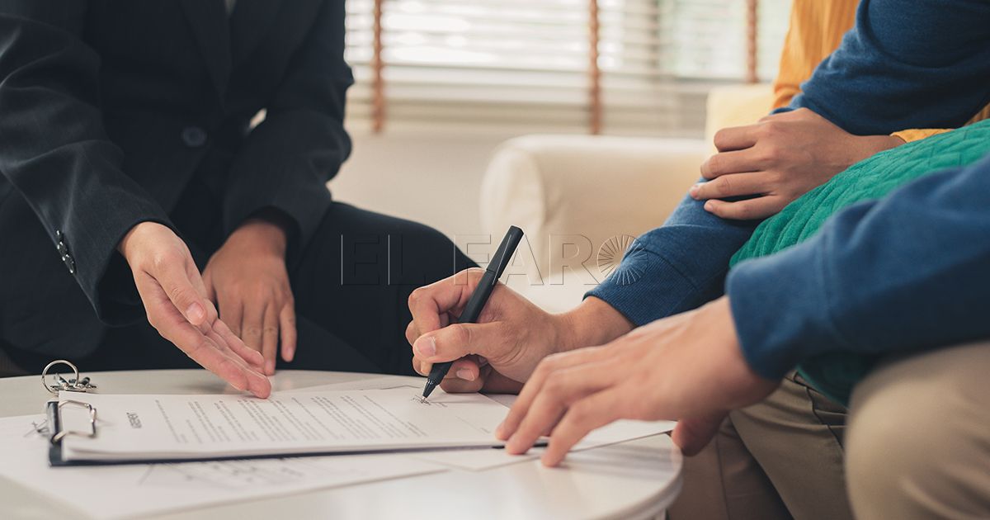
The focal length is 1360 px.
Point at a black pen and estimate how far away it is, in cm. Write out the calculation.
Position in the image: (478, 297)
Opposite edges: (422, 398), (518, 228)
Size in pixels = √((518 − 422)² + (398 − 228)²) = 195 px
True size ≈ 13.7 cm
Distance = focal length × true size / size in pixels = 1360 × 13.7 / 195 = 95.5 cm
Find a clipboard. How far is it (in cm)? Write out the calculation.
Position in the image: (93, 427)
Opposite edges: (45, 415), (544, 442)
Size in pixels = √((544 − 45)² + (442 − 415)²) = 500 px
True size ≈ 29.6 cm
Distance = focal length × true size / size in pixels = 1360 × 29.6 / 500 = 80.5 cm
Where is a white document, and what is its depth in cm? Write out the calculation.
Position in the image: (278, 423)
Opposite edges: (64, 426), (504, 414)
Size in pixels = √((504 − 64)² + (426 − 414)²) = 440 px
True size ≈ 27.4 cm
Distance = focal length × true size / size in pixels = 1360 × 27.4 / 440 = 84.7 cm
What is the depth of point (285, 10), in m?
1.352
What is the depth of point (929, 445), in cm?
69.9
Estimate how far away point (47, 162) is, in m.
1.125
